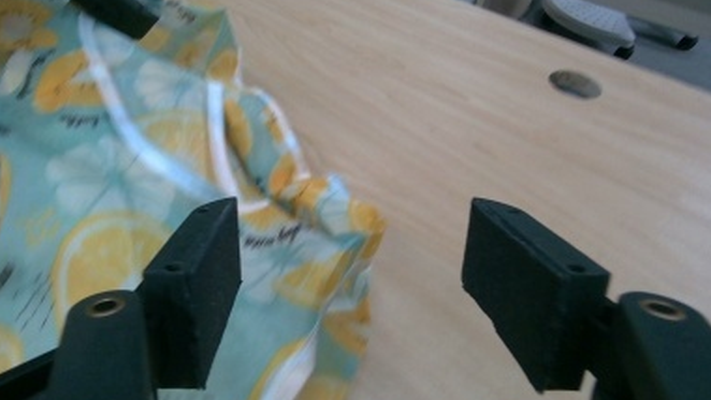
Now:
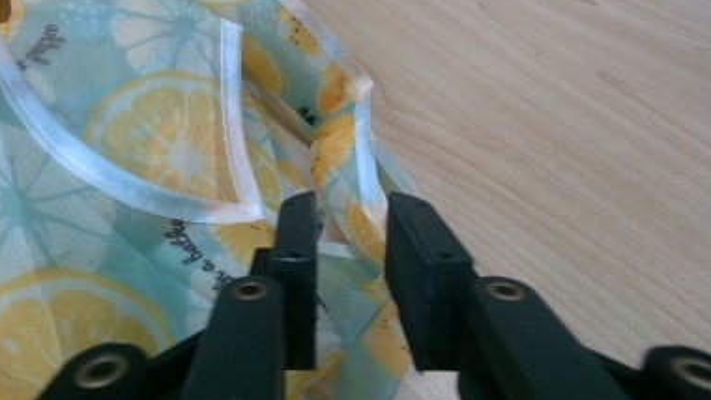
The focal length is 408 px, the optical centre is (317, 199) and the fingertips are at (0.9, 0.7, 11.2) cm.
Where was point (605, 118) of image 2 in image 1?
[481, 174]
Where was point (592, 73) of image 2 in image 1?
[469, 144]
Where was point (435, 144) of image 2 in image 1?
[361, 193]
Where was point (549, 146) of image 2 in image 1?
[443, 192]
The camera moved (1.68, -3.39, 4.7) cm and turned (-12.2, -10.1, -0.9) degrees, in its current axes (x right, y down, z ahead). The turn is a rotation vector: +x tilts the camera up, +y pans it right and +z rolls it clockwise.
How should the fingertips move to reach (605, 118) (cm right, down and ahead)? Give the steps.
In image 1: (481, 174)
Lens distortion: small
Without the rotation = (481, 174) rotated by (12.2, 10.1, 0.9) degrees = (582, 81)
Disparity in y = 81 - 118 = -37 px
Pixels from centre = 81 - 199 = -118 px
Depth = (focal length × move down - pixels from centre × move ahead) / disparity = (408 × (-3.39) - (-118) × 4.7) / (-37) = (-1383.12 - (-554.6)) / (-37) = -828.52 / (-37) = 22.4 cm
Right of the camera ≈ 16.0 cm
Down from the camera ≈ -4.5 cm
Offset = (right, down, depth) - fingertips = (16.0, -4.5, 22.4) - (0.9, 0.7, 11.2) = (15.1, -5.2, 11.2) cm
Between the fingers? no
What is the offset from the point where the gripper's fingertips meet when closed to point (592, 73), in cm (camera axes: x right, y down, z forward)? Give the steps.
In image 1: (469, 144)
Lens distortion: small
Without the rotation = (469, 144) rotated by (12.2, 10.1, 0.9) degrees = (571, 45)
Disparity in y = 45 - 73 = -28 px
Pixels from centre = 45 - 199 = -154 px
Depth = (focal length × move down - pixels from centre × move ahead) / disparity = (408 × (-3.39) - (-154) × 4.7) / (-28) = (-1383.12 - (-723.8)) / (-28) = -659.32 / (-28) = 23.5 cm
Right of the camera = (x - centre x) × depth / focal length = (592 - 317) × 23.5 / 408 = 15.8 cm
Down from the camera = (y - centre y) × depth / focal length = (73 - 199) × 23.5 / 408 = -7.3 cm
Offset = (right, down, depth) - fingertips = (15.8, -7.3, 23.5) - (0.9, 0.7, 11.2) = (14.9, -8.0, 12.3) cm
Between the fingers? no
